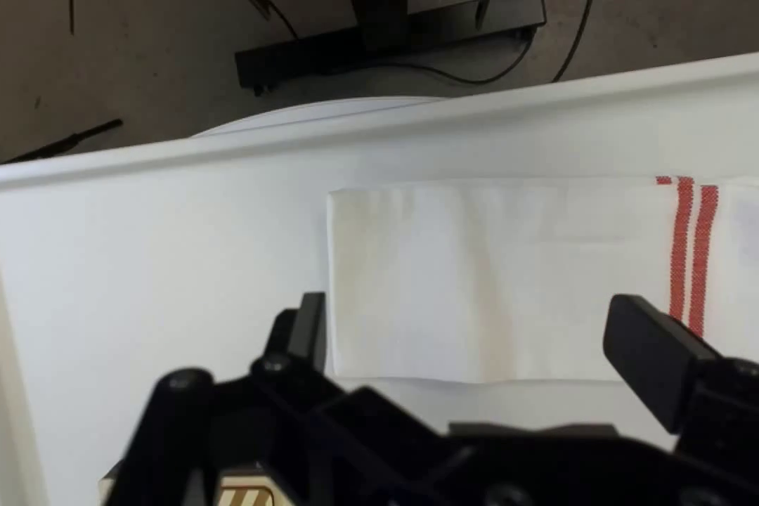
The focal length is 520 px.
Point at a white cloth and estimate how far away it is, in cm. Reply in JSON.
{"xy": [483, 264], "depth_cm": 38.8}
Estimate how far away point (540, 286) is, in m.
0.387
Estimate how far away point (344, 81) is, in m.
1.123
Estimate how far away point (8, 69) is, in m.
1.202
